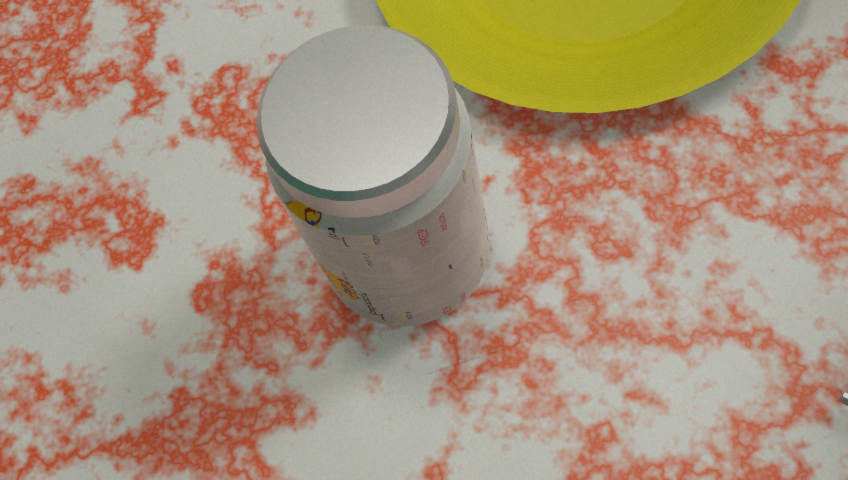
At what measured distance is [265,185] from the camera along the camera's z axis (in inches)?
15.82

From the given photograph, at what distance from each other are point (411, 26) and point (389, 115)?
0.438ft

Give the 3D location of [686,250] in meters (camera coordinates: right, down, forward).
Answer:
(0.096, 0.004, 0.368)

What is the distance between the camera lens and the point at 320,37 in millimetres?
295

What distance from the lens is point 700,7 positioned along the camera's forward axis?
0.400 metres

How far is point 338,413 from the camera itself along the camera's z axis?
36.0 cm

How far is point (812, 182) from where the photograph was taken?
14.66 inches

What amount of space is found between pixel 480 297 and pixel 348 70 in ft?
0.379

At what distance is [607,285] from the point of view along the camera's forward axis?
1.203 feet

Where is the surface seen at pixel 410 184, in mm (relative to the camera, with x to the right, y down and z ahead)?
(-4, -15, 276)

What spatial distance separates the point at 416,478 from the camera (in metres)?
0.348

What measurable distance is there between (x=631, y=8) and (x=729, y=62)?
0.051m

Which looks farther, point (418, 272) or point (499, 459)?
point (499, 459)

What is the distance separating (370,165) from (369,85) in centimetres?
2.6

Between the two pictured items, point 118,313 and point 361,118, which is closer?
point 361,118

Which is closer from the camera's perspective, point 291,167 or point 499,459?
point 291,167

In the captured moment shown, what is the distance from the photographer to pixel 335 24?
42.9 cm
